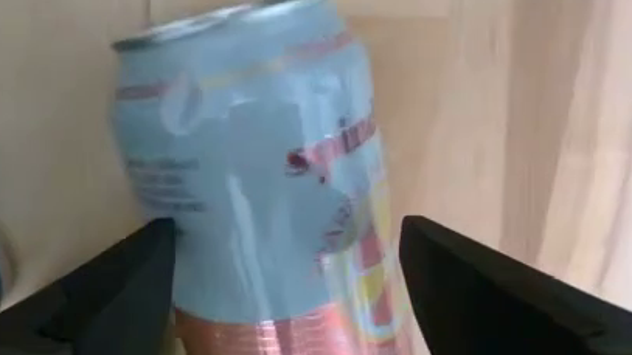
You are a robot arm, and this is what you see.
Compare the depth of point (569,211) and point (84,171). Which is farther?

Point (569,211)

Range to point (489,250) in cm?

9.2 cm

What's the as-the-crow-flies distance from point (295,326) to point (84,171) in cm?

9.2 cm

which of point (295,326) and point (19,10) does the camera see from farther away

Point (19,10)

